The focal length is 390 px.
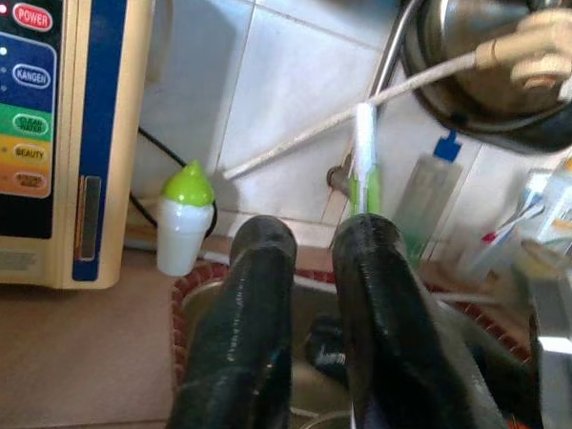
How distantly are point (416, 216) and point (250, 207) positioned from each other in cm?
23.1

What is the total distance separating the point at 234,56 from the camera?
1.382ft

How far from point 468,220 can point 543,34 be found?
387mm

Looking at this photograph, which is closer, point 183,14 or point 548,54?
point 548,54

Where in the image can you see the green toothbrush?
(364, 171)

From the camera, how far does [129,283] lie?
356mm

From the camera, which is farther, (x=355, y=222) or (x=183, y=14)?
(x=183, y=14)

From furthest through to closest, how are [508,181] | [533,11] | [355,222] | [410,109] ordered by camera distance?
[508,181], [410,109], [533,11], [355,222]

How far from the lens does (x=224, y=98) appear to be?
1.424 feet

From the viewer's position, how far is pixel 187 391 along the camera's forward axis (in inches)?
2.33

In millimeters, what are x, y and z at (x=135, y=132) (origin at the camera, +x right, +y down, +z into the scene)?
(-107, -58, 272)

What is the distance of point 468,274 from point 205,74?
46.8 cm

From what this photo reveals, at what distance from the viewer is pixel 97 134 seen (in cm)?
25.5

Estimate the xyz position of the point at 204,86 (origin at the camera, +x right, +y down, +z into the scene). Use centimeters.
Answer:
(-9.0, -14.0, 42.2)

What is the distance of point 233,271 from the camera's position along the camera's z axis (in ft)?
0.253

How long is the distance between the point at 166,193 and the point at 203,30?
178 mm

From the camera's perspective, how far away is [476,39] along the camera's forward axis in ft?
1.405

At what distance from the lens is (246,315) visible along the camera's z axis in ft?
0.209
